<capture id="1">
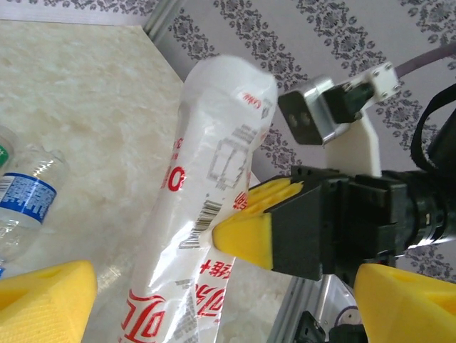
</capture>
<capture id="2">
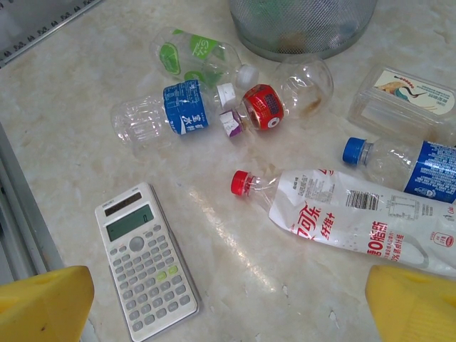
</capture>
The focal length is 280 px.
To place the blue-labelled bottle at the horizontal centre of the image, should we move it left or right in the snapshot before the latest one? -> right
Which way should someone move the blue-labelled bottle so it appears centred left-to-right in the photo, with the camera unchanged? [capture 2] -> left
